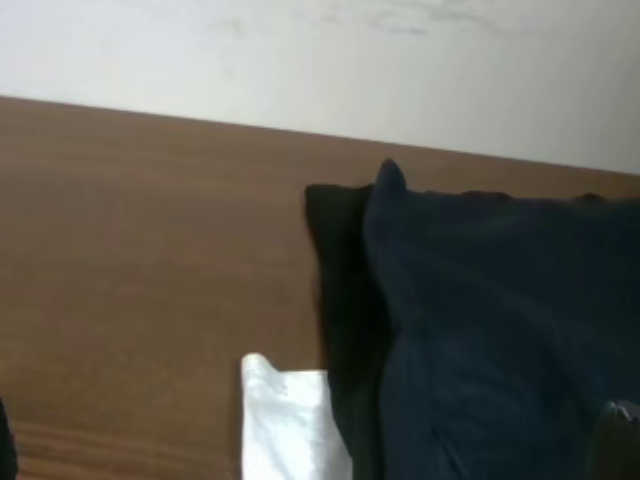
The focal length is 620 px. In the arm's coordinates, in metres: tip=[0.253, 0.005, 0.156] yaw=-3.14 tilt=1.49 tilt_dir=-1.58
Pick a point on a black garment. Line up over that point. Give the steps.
Black garment: at (351, 298)
Going straight down, the gripper lands: below the picture
Gap right in the picture ≈ 0.046 m
Gap up in the picture ≈ 0.240 m
Picture right, in the arm's axes = (cos(yaw), sin(yaw)) = (cos(-3.14), sin(-3.14)) = (-1.000, -0.002)
Picture up, in the arm's axes = (-sin(yaw), cos(yaw)) = (0.002, -1.000)
Move = gap right × picture right + gap up × picture up = 0.046 × (-1.000, -0.002) + 0.240 × (0.002, -1.000) = (-0.046, -0.240) m
Target = tip + move = (0.253, 0.005) + (-0.046, -0.240) = (0.207, -0.235) m
Distance to move = √((-0.046)² + (-0.240)²) = 0.244 m
Lined up to begin with (within 0.02 m)? 0.244 ≥ 0.02, so no
